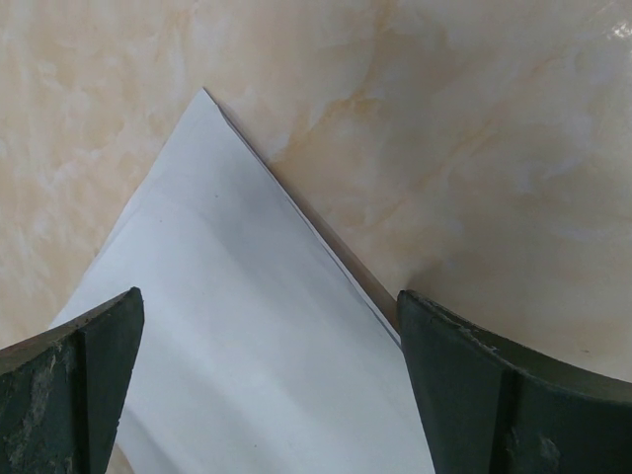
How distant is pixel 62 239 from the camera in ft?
0.788

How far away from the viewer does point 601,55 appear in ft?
0.364

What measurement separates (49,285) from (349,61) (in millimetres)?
237

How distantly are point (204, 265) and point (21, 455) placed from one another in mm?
122

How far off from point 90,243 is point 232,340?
10.3cm

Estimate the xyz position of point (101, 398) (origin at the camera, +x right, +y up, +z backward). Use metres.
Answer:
(-0.057, -0.043, -0.107)

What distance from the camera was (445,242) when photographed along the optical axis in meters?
0.141

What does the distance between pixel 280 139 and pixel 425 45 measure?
0.189 feet

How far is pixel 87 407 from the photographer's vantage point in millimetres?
99

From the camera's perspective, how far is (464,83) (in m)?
0.126

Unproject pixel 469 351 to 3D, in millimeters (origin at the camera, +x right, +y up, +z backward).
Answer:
(34, -26, -98)

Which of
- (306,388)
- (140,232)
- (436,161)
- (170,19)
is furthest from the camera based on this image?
(140,232)

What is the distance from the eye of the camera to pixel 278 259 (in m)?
0.173

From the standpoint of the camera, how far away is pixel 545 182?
0.407 ft

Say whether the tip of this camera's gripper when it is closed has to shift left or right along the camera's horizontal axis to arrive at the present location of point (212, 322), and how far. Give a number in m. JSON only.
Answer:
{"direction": "left", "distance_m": 0.033}

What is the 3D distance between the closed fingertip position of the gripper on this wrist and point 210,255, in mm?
53

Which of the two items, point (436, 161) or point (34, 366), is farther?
point (436, 161)

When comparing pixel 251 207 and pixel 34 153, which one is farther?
pixel 34 153

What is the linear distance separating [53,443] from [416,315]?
101 mm

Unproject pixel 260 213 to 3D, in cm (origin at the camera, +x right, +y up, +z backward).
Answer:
(-2.3, 0.9, -17.0)

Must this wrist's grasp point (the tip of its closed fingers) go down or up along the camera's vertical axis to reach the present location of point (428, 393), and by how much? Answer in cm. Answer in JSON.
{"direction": "down", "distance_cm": 2.3}

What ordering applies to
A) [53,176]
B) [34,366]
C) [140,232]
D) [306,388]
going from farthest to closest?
[53,176] → [140,232] → [306,388] → [34,366]

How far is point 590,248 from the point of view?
0.124m

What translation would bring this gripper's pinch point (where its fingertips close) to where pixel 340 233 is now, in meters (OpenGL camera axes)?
(0.025, 0.023, -0.009)

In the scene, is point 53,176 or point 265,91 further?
point 53,176

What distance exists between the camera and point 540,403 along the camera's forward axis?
73mm
